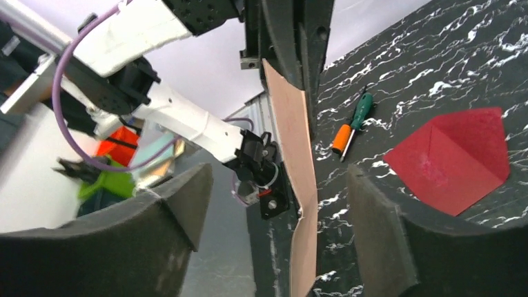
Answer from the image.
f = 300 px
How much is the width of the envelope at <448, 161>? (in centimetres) The envelope at <448, 161> is roughly 16.9 centimetres across.
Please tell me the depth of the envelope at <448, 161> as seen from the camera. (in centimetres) The camera depth at the envelope at <448, 161> is 49.7 centimetres.
